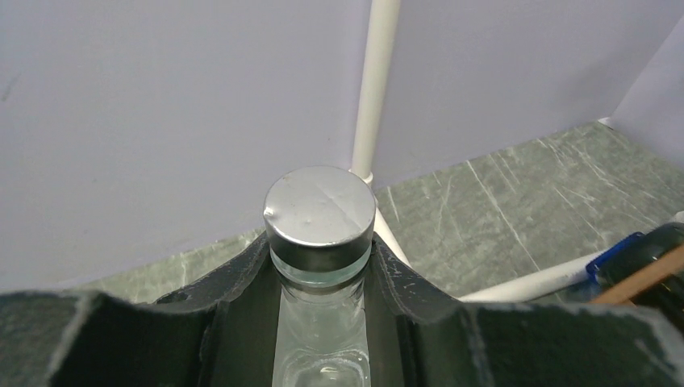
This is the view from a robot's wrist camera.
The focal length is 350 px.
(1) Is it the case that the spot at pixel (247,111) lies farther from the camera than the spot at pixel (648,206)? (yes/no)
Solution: no
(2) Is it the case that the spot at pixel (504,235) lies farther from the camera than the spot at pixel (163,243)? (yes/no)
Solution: yes
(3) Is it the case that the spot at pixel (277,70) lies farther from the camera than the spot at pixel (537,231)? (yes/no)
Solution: no
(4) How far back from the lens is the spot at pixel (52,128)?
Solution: 0.275 m
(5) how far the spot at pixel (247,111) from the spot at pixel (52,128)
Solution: 0.156 m
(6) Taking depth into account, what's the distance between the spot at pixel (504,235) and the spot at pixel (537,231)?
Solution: 0.048 m
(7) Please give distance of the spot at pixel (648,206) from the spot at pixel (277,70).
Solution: 0.561 m
